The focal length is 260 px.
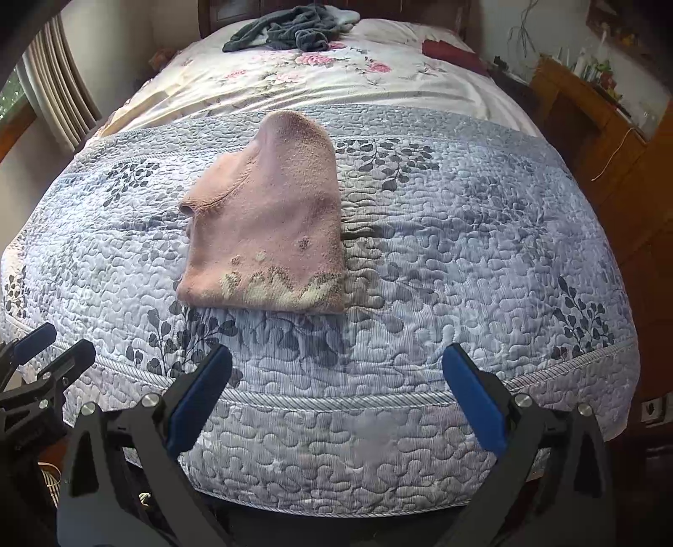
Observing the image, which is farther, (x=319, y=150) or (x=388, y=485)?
(x=319, y=150)

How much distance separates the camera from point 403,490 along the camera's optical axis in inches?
8.47

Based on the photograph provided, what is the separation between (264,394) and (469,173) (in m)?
0.49

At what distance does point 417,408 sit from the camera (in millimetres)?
257

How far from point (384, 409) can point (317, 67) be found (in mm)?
1008

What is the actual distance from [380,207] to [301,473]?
1.224 feet

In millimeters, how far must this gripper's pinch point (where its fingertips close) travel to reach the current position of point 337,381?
167

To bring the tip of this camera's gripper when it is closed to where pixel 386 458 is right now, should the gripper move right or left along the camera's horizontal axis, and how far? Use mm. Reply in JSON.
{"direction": "right", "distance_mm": 54}

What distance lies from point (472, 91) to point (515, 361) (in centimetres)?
90.1

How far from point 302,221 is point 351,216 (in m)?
0.10

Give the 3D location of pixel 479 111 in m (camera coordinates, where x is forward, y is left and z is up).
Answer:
(0.578, -0.434, 0.504)

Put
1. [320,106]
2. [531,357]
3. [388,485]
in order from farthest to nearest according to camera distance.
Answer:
[320,106] → [531,357] → [388,485]

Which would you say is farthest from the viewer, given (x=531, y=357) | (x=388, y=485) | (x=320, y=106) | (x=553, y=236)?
(x=320, y=106)

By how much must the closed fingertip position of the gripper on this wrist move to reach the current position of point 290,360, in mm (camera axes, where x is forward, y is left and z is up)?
(154, 56, -60)

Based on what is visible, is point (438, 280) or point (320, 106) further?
point (320, 106)

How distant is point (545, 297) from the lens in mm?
298

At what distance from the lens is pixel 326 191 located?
30.5 centimetres

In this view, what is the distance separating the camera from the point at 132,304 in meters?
0.30

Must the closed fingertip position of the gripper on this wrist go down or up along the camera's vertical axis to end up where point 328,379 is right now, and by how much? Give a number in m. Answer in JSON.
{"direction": "down", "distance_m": 0.080}

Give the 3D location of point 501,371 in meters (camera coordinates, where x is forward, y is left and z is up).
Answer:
(0.257, -0.203, -0.118)

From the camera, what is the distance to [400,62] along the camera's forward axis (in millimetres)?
727

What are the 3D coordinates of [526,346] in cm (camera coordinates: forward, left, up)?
(26.8, -25.4, -9.5)

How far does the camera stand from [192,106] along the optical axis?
572 millimetres

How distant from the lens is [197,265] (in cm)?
30.0

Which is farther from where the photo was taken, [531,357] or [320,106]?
[320,106]

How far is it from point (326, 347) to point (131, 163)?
0.67 m

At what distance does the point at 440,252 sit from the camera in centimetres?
34.3
